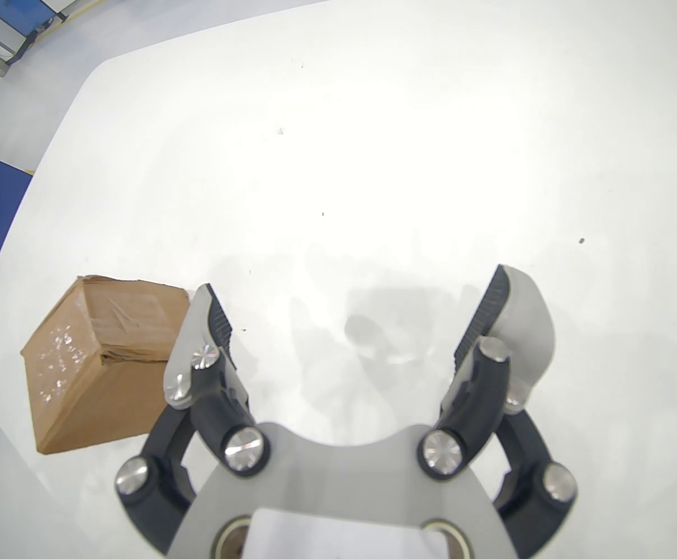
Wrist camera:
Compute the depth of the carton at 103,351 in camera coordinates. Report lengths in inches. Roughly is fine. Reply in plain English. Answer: From where the picture was taken, the carton at 103,351 is about 6 inches away.
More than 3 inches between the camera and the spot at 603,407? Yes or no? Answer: yes
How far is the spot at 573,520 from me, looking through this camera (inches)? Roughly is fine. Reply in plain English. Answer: In camera coordinates, the spot at 573,520 has a depth of 5 inches.
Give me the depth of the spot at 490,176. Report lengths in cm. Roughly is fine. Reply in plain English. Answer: The estimated depth of the spot at 490,176 from the camera is 18 centimeters.
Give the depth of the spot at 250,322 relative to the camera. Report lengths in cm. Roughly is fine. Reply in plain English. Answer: The spot at 250,322 appears at a camera distance of 21 centimeters.
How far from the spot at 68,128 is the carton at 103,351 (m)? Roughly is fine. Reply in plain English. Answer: The segment joining the carton at 103,351 and the spot at 68,128 has a length of 0.54 meters.
